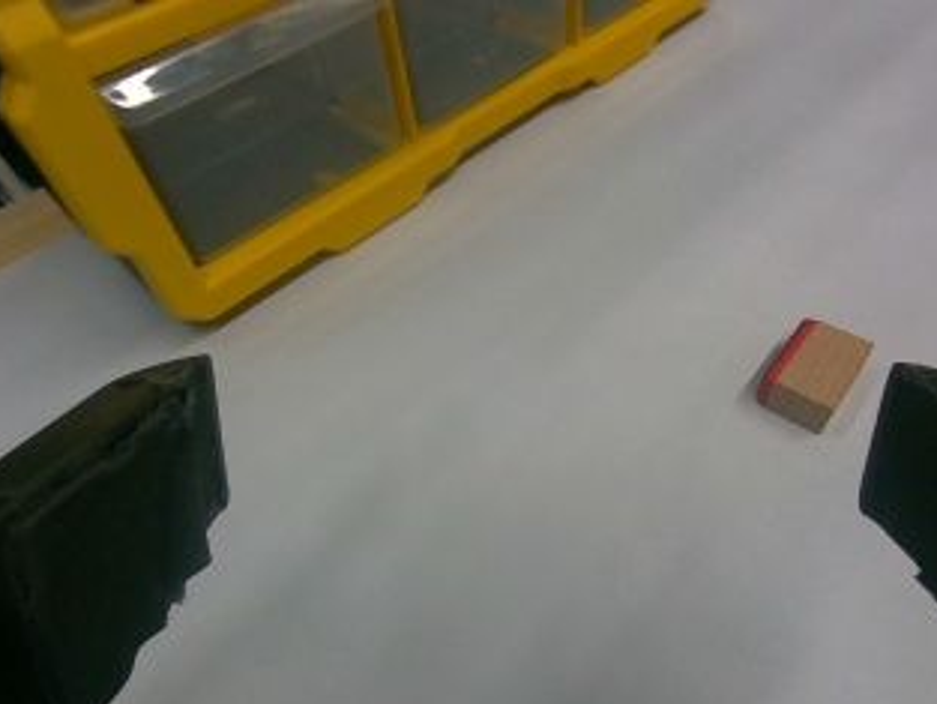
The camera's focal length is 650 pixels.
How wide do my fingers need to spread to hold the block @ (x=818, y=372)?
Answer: Roughly 2.5 centimeters.
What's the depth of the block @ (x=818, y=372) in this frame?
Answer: Depth: 21.9 centimeters.
